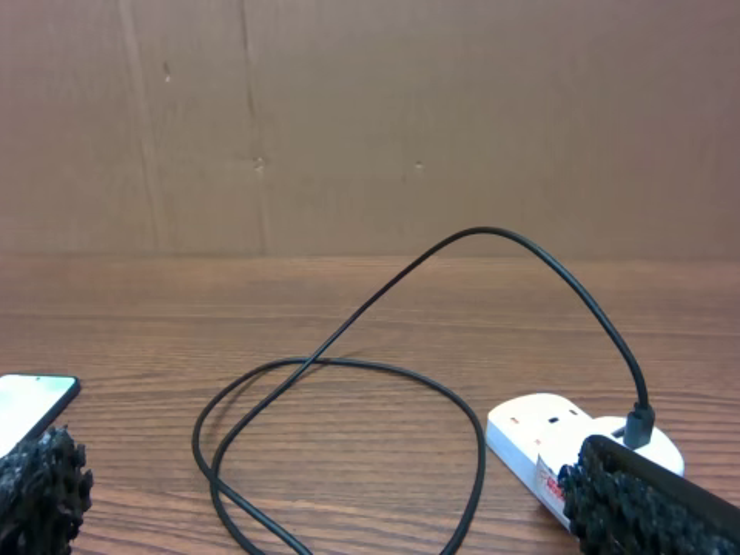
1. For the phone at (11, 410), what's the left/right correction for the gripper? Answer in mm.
Left by 250 mm
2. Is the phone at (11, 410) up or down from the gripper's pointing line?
Down
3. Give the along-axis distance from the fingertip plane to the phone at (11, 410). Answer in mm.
~231 mm
